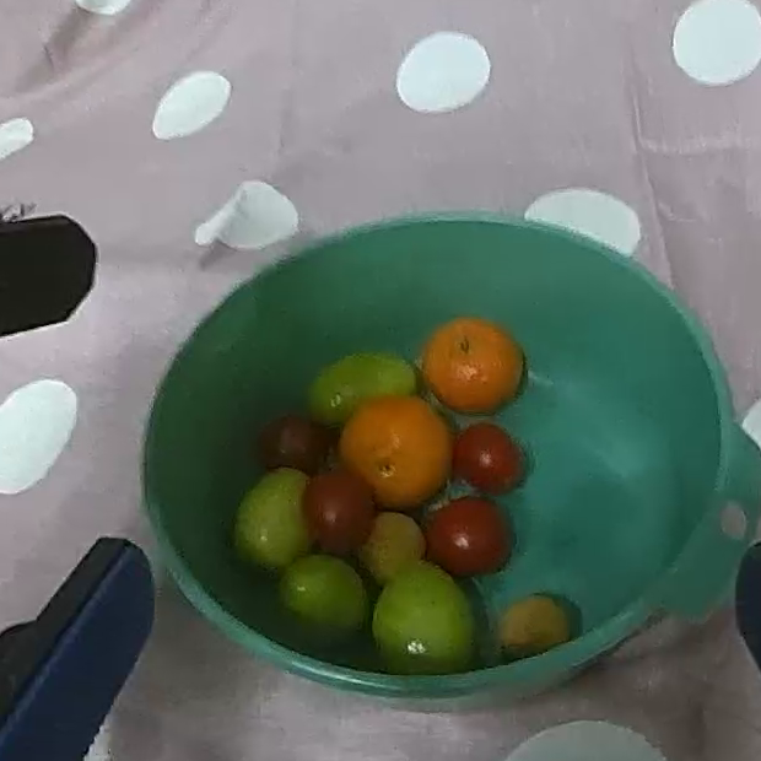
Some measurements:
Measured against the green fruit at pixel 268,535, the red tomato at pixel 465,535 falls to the right in the image.
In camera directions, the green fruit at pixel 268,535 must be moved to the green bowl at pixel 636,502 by 14 cm to the right, 1 cm up and 2 cm forward.
